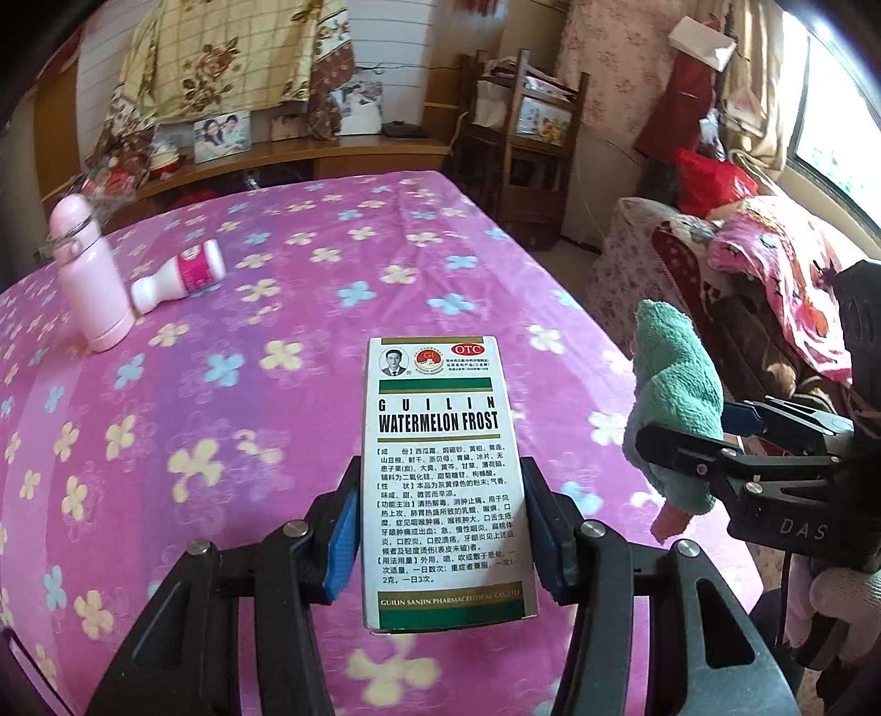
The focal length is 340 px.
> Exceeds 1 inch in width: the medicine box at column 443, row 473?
yep
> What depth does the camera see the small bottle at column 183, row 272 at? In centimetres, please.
It's about 26 centimetres away.
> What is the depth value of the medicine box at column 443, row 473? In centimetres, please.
10 centimetres, roughly.
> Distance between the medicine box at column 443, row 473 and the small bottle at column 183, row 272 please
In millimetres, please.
Best guess: 338 millimetres.
